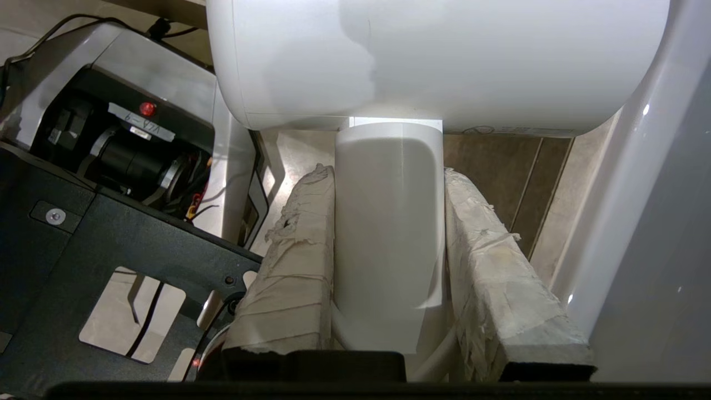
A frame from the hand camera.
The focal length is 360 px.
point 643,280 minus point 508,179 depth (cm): -11.3
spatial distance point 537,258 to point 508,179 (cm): 14.0
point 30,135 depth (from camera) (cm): 70.0
